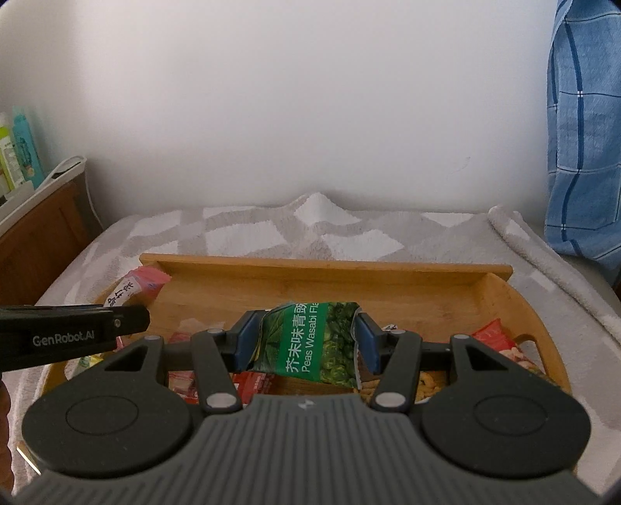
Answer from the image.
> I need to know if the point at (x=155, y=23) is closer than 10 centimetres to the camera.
no
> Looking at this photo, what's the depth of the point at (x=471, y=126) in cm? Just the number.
32.4
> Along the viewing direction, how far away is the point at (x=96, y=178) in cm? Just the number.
47.9
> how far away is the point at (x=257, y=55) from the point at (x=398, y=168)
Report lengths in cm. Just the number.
25.2
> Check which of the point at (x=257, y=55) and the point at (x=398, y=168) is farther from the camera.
point at (x=398, y=168)
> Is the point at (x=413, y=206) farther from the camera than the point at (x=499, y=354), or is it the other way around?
point at (x=413, y=206)
